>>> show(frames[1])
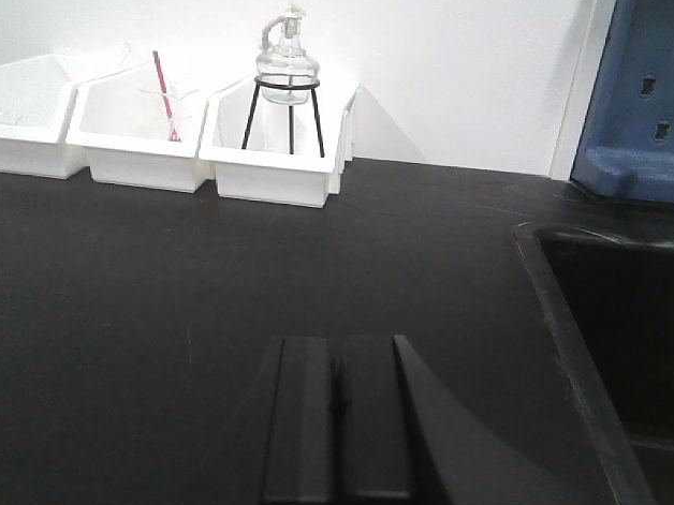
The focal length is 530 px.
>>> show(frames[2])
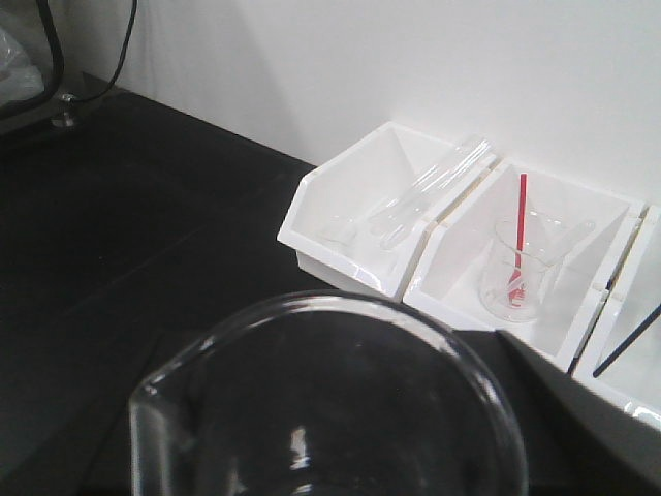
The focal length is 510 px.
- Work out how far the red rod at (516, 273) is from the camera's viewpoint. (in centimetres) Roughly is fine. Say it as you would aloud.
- fifty-eight centimetres
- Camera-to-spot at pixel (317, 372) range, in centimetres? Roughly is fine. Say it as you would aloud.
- ten centimetres
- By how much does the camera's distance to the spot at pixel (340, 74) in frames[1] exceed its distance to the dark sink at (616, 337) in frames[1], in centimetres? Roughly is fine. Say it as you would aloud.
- fifteen centimetres
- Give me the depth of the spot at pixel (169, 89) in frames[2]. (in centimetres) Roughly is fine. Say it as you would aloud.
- ninety-six centimetres
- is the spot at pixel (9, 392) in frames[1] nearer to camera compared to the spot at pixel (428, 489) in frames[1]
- no
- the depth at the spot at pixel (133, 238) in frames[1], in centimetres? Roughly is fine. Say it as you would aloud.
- fifty-three centimetres
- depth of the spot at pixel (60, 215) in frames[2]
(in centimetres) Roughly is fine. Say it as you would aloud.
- seventy centimetres
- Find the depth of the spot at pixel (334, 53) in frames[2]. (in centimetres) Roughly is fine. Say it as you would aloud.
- seventy centimetres
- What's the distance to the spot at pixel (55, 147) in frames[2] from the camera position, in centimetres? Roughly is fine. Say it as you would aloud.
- eighty-five centimetres
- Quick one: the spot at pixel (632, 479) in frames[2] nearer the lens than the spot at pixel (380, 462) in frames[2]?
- yes
